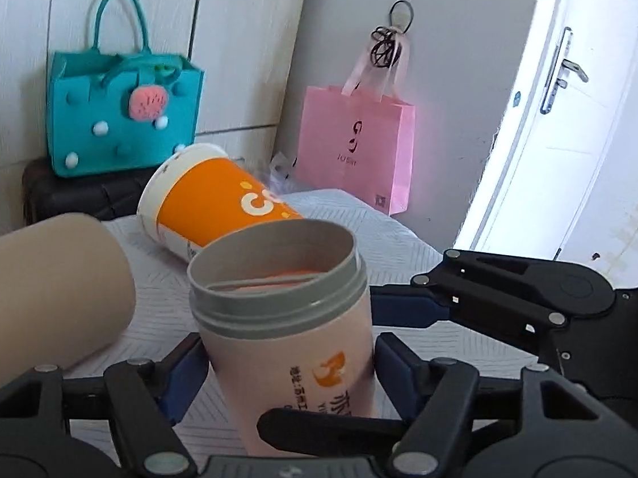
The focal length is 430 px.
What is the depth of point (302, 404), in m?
0.125
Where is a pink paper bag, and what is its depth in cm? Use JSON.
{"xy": [356, 136], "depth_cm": 95.7}
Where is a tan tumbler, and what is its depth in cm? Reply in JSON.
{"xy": [47, 292], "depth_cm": 16.7}
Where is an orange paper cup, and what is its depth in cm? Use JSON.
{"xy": [198, 198], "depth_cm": 26.5}
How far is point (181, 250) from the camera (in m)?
0.278
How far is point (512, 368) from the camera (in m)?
0.276
